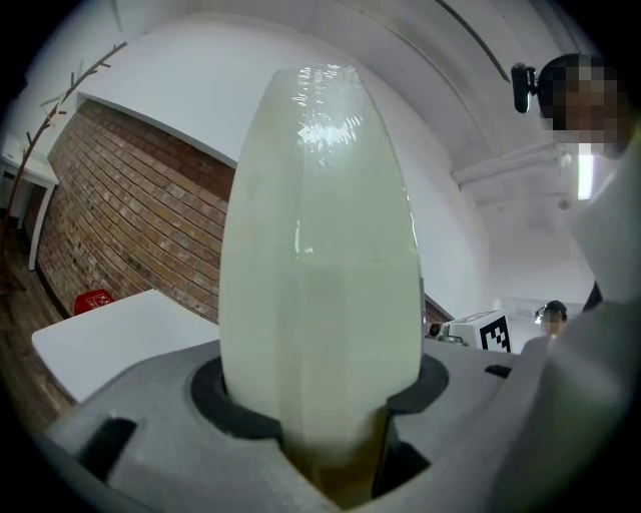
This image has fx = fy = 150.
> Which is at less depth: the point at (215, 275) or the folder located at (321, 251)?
the folder located at (321, 251)
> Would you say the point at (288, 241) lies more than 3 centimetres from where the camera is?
yes
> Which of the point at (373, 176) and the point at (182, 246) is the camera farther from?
the point at (182, 246)
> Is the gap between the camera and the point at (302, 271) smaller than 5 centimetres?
no
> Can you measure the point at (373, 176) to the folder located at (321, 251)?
5.0 centimetres
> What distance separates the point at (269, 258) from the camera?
6.5 centimetres
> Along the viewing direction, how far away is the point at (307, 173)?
7.3 centimetres
